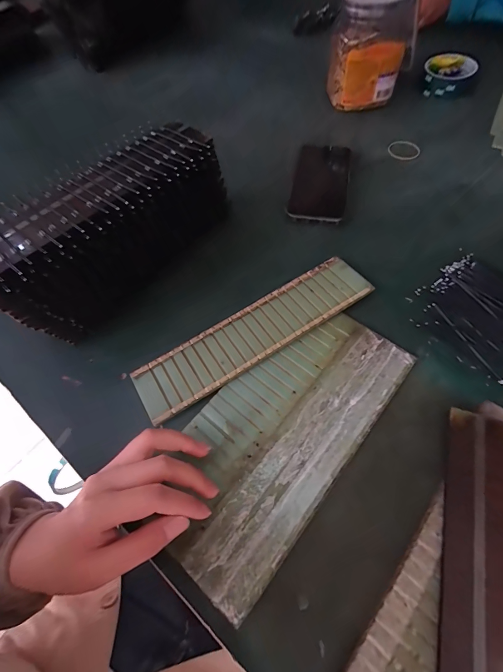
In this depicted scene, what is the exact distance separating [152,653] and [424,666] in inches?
10.32

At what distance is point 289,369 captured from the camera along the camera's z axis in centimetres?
32.1

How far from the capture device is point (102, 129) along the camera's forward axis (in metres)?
0.80

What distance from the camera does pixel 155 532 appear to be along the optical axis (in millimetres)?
219

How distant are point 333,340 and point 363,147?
0.35 meters

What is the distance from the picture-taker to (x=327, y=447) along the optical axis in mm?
281

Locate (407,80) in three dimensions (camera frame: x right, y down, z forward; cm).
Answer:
(28.1, -45.8, 57.4)

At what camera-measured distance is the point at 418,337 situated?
1.090ft

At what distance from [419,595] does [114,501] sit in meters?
0.22

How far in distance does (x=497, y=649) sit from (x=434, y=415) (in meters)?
0.15

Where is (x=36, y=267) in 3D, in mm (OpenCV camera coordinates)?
(-176, -56, 263)

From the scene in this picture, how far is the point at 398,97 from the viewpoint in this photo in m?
0.56

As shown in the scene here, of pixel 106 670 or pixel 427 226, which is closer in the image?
pixel 106 670

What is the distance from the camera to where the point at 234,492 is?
267 mm

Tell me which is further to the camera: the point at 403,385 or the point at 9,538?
the point at 403,385

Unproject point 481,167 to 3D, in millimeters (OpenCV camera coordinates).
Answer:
(334, -245, 464)

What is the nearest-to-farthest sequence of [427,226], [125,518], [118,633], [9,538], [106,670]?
[125,518]
[9,538]
[106,670]
[118,633]
[427,226]

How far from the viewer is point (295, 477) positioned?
27.0 cm

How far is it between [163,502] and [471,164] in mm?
585

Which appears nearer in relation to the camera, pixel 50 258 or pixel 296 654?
pixel 296 654

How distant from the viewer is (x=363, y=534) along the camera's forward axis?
251 millimetres

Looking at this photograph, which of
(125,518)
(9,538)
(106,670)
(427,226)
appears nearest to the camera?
(125,518)

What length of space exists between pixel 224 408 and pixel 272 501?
9.0cm
